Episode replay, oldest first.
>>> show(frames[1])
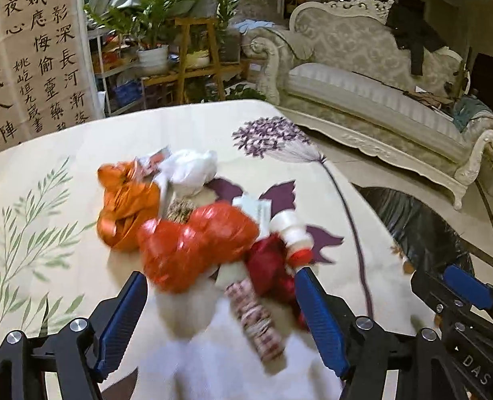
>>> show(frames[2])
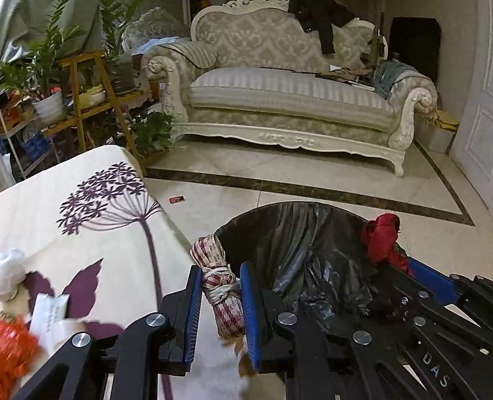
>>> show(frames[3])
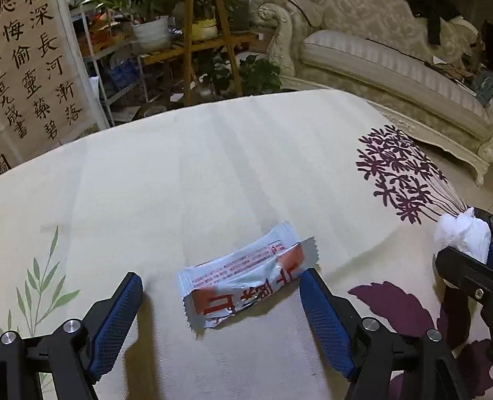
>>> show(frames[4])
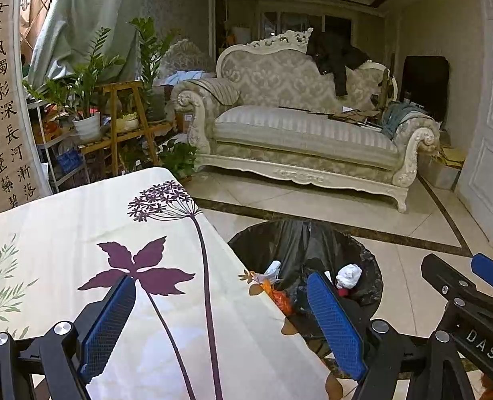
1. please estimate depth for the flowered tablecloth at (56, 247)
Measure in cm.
27.6 centimeters
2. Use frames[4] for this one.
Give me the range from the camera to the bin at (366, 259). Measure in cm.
40.6 centimeters
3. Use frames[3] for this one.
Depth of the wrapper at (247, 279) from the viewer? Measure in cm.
10.7 centimeters
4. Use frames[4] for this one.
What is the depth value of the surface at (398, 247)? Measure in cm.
124.9 centimeters
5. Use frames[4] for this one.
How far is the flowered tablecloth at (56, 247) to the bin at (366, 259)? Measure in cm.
51.5 centimeters
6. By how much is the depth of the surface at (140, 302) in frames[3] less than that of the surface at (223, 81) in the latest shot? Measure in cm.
180.2 centimeters
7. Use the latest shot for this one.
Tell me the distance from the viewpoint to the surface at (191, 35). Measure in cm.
343.1 centimeters
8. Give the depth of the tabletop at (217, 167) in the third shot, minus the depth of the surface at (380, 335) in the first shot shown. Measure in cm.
10.8 centimeters
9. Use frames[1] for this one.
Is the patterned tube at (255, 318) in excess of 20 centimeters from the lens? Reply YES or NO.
NO
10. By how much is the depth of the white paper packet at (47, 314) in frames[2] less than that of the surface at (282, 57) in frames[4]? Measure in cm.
178.2 centimeters
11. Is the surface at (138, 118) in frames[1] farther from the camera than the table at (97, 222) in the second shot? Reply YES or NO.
YES
